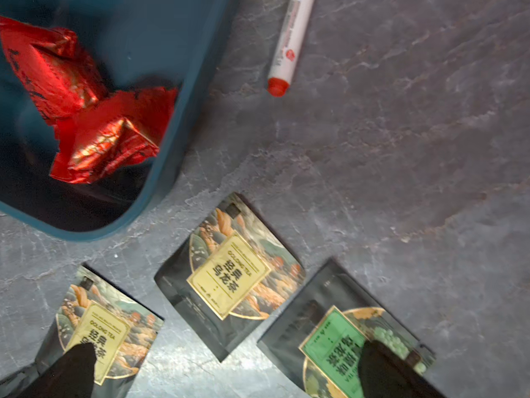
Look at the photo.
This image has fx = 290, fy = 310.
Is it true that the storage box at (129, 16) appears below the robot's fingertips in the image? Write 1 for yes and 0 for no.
0.
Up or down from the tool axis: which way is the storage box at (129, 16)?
Up.
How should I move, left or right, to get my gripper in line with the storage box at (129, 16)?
Left.
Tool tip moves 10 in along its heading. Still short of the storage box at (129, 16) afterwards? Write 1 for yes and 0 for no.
0
